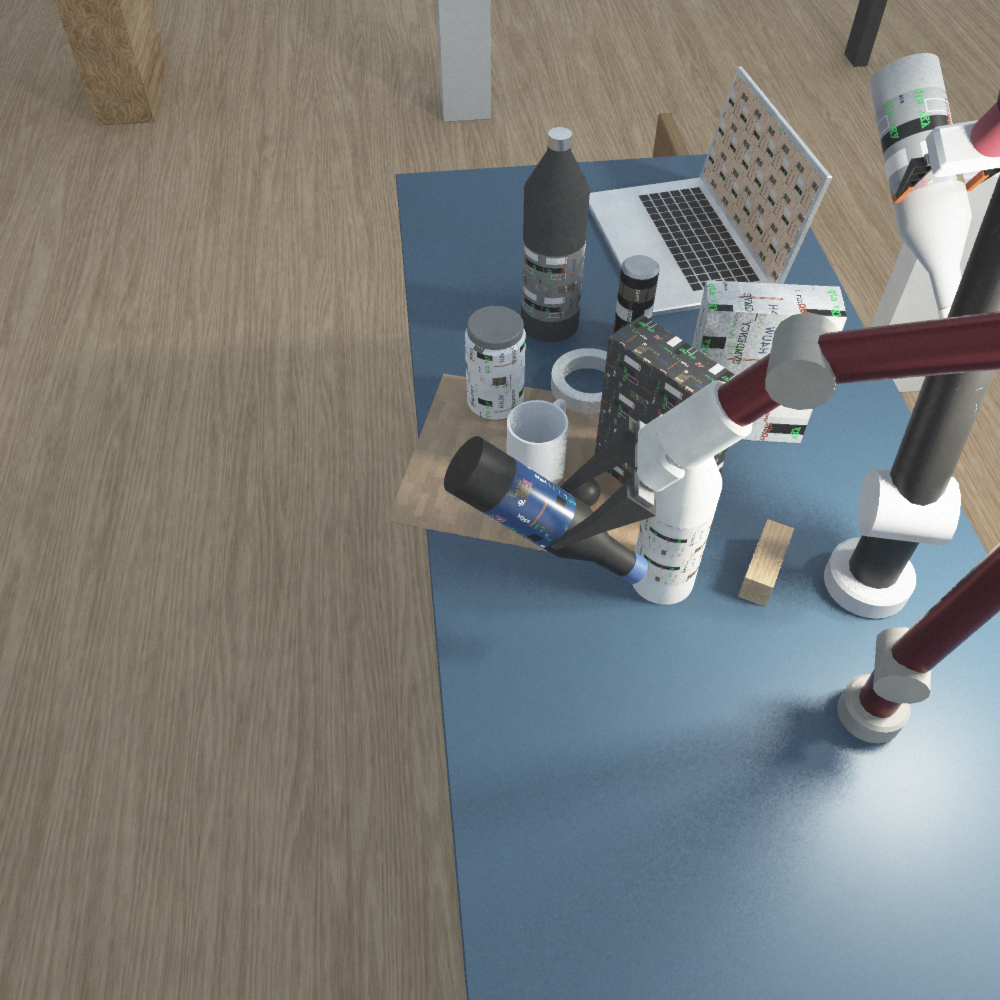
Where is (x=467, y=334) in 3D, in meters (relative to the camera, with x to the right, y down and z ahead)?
(-0.042, -0.216, 1.231)

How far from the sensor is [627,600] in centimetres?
112.7

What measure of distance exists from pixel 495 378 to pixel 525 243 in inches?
8.26

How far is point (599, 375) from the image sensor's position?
1368mm

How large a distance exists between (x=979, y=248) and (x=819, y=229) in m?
2.317

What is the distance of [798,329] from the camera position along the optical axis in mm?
735

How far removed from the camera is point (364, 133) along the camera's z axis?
3334mm

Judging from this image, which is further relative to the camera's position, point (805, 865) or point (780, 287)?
point (780, 287)

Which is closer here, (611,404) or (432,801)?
(611,404)

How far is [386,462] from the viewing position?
2371 millimetres

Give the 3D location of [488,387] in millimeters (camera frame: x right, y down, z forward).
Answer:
(-15, -150, 1256)

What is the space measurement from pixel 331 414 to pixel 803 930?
1.850 metres

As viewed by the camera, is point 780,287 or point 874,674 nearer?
point 874,674

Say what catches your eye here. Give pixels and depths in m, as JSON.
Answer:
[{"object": "block", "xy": [766, 563], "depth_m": 1.110}]

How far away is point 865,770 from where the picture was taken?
99.5 centimetres

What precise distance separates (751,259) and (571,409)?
1.465ft

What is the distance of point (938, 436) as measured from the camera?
3.062 feet

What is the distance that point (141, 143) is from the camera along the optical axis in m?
3.290
